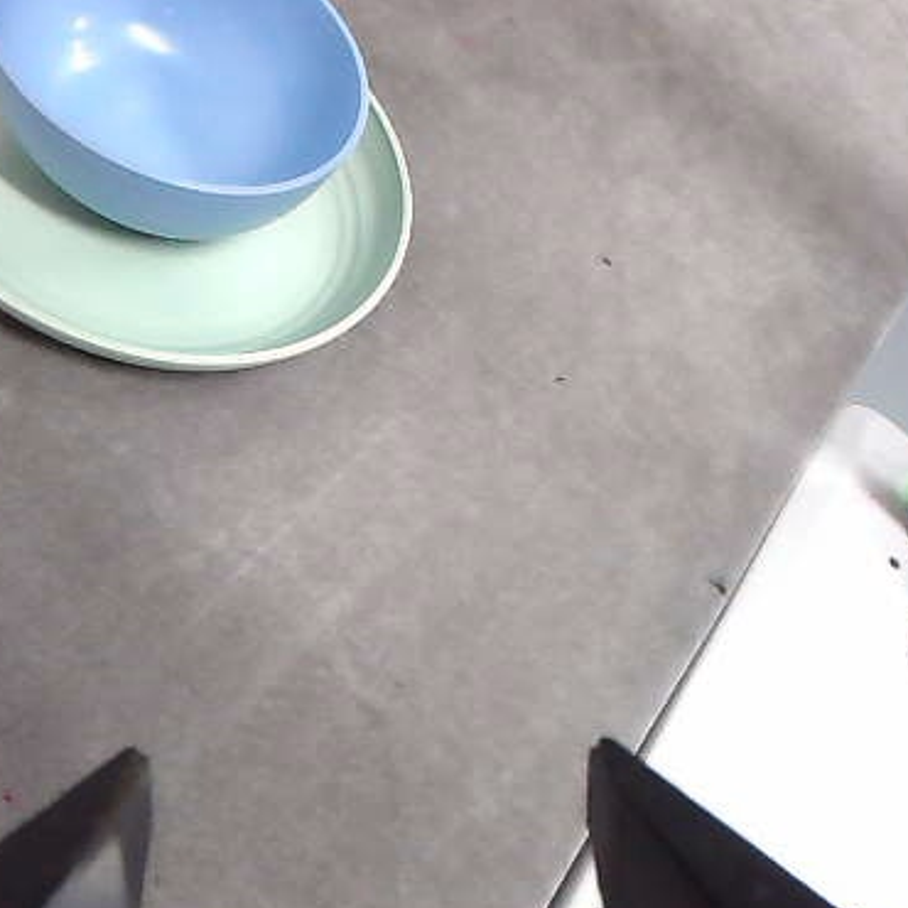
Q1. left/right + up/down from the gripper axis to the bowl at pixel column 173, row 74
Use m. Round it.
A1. left by 0.08 meters; up by 0.08 meters

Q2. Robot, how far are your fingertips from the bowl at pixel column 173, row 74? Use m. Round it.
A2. around 0.39 meters

